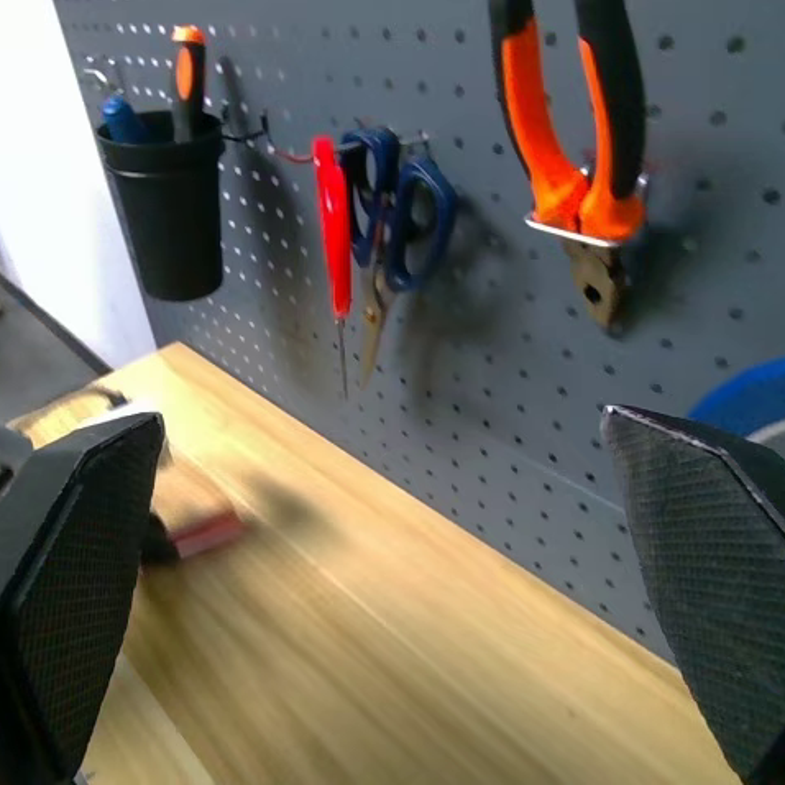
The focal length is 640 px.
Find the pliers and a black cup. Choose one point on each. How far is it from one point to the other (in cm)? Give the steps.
Pliers: pixel (593, 211), depth: about 23.9 cm
Black cup: pixel (166, 181), depth: about 41.1 cm
Offset across the image: about 21.3 cm
Depth offset = 41.1 - 23.9 = 17.2 cm
Straight-line distance = sqrt(offset across the image^2 + depth offset^2) = sqrt(21.3^2 + 17.2^2) = 27.4 cm
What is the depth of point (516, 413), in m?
0.397
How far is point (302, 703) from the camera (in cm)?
38.7
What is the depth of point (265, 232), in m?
0.507
